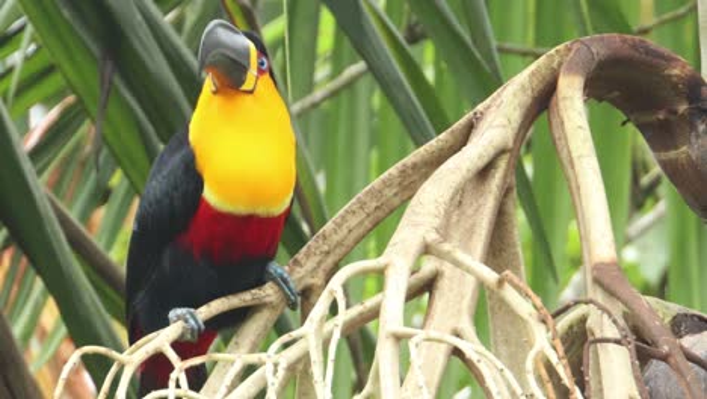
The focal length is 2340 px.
depth at the perched bird: 6.7 ft
distance from camera to the spot at (441,233): 4.9 ft
the spot at (396,287) depth estimate: 4.7 ft
the spot at (396,287) to the perched bird near (213,203) dist: 2.1 ft
the spot at (46,18) distance from lens: 5.8 ft
the spot at (441,233) / the spot at (647,117) distance: 0.9 ft
